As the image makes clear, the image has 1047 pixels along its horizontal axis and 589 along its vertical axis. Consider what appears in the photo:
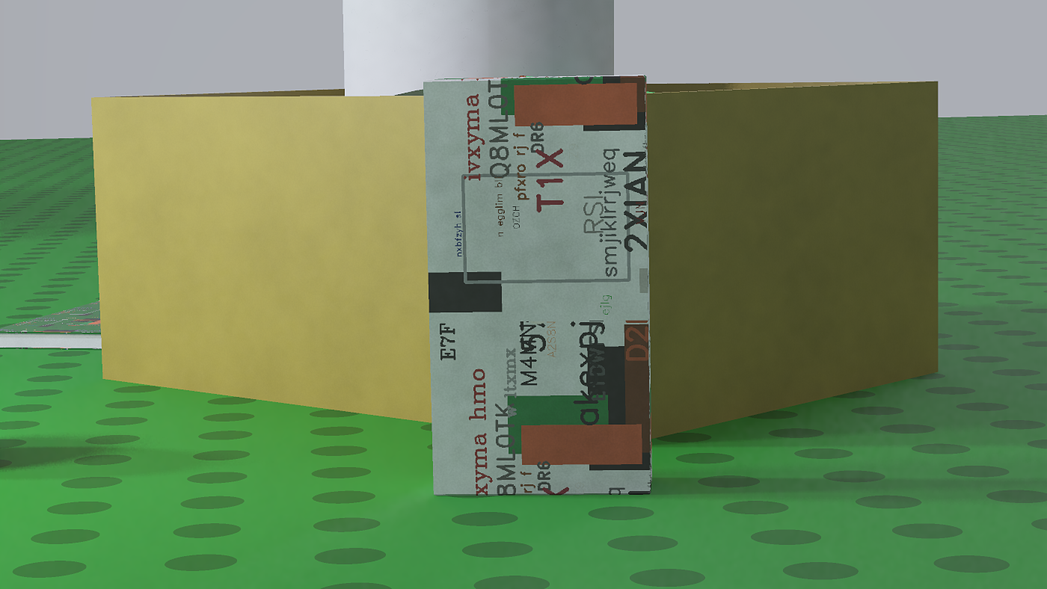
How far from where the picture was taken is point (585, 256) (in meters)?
0.925

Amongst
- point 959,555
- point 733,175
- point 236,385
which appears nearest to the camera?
point 959,555

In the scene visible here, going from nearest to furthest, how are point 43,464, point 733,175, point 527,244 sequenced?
point 527,244 < point 43,464 < point 733,175

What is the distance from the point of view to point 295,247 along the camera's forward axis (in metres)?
1.188

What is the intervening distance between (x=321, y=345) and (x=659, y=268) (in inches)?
8.45

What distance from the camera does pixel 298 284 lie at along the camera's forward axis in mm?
1189

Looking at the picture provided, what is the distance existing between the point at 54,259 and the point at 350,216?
1.038 meters

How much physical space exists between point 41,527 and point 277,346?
324 millimetres

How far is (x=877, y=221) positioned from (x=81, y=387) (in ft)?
1.555

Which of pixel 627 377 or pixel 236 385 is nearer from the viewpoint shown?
pixel 627 377

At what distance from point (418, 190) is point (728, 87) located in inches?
11.73

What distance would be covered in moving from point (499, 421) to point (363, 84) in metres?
0.409

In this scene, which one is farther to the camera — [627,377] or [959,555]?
[627,377]

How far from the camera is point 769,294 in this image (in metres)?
1.139

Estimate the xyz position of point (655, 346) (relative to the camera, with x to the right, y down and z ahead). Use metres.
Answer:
(0.065, 0.026, 1.068)

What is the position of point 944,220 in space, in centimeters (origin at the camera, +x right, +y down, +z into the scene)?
(46.3, -8.1, 238.0)

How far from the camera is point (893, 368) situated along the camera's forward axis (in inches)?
48.61

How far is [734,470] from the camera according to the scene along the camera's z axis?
985 mm

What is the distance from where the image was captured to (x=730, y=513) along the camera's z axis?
2.934 ft

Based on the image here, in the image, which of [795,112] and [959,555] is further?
[795,112]

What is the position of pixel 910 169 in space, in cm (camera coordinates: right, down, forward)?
(22.1, -7.1, 123.6)

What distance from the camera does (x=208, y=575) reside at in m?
0.804

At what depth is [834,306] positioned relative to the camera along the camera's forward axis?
1186mm
